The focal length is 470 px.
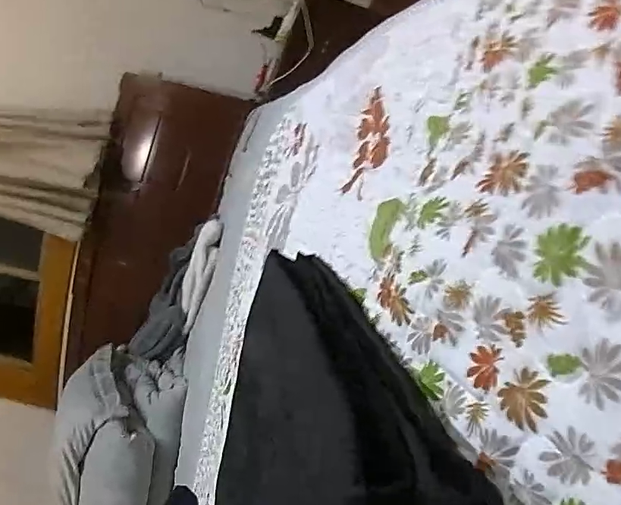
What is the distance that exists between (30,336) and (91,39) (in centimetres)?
154.7

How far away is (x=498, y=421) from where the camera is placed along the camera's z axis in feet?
0.366

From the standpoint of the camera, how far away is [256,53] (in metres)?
1.951

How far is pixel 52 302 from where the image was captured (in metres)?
2.082

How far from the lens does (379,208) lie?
0.786 feet

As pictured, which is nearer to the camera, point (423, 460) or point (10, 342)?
point (423, 460)

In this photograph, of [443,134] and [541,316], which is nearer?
[541,316]

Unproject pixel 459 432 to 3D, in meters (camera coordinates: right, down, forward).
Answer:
(0.044, 0.052, 0.125)

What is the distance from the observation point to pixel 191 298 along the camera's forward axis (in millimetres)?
1497

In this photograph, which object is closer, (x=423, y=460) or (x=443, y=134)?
(x=423, y=460)

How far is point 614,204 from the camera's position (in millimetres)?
93

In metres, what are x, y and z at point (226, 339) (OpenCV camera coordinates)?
(-0.143, 0.144, 0.773)

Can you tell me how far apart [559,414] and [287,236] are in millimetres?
353

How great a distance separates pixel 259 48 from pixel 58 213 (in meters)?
1.120

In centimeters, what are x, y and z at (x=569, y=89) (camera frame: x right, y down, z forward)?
(7.2, -5.2, 11.5)

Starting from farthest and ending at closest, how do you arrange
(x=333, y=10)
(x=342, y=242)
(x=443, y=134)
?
(x=333, y=10), (x=342, y=242), (x=443, y=134)

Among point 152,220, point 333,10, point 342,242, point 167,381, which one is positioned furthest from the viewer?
point 152,220

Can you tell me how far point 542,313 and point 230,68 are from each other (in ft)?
6.791

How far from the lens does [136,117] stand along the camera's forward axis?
6.188ft

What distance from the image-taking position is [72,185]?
1761mm

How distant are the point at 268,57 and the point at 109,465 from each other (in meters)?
1.709

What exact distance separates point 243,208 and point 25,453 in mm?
2129

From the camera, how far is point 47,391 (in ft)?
7.085
